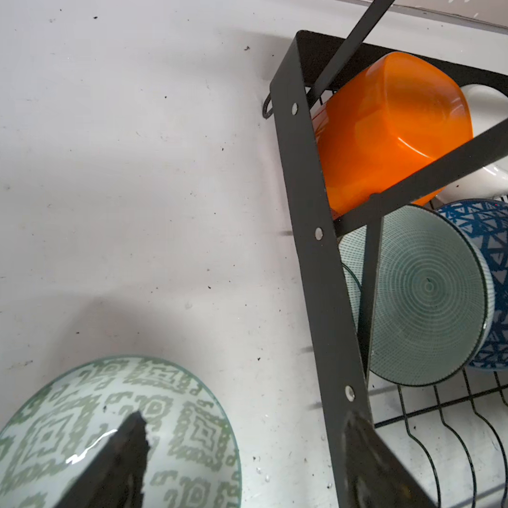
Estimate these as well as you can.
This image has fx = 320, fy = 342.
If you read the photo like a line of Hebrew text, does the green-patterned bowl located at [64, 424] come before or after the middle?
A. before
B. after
B.
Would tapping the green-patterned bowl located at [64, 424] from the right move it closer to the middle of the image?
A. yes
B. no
B.
